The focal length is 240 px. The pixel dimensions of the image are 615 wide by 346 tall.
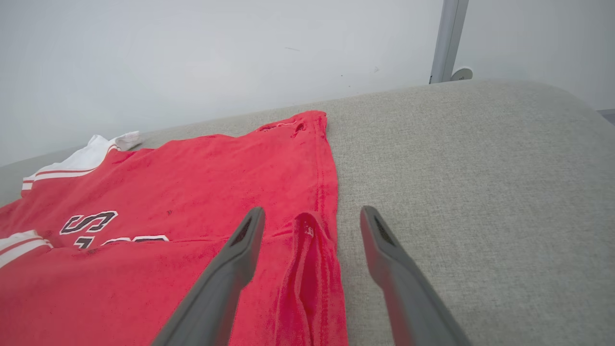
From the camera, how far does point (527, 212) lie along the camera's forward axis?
17.3 cm

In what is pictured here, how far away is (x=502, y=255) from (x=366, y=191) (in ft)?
0.343

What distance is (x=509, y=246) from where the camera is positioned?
0.525ft

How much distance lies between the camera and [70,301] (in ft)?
0.605

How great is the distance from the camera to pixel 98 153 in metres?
0.345

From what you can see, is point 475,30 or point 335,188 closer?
point 335,188

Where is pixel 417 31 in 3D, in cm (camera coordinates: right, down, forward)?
(19.6, -25.3, 41.5)

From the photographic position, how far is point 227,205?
22.5cm

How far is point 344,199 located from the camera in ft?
0.683

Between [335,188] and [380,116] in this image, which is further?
[380,116]

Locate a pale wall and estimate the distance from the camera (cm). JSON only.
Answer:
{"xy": [192, 58], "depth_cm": 44.9}

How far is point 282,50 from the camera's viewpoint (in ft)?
1.446

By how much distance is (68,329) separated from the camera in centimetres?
17.0

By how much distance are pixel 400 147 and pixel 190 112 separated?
0.486 metres

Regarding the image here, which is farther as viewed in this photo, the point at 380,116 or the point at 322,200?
the point at 380,116

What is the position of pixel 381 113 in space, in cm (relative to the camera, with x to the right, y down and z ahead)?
(8.9, -7.1, 28.5)

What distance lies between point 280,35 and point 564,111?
413mm

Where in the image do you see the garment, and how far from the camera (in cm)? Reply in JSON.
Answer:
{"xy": [192, 202], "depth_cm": 23.6}

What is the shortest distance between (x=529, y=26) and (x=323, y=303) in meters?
0.594

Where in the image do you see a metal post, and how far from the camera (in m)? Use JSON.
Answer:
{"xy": [449, 38], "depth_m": 0.423}
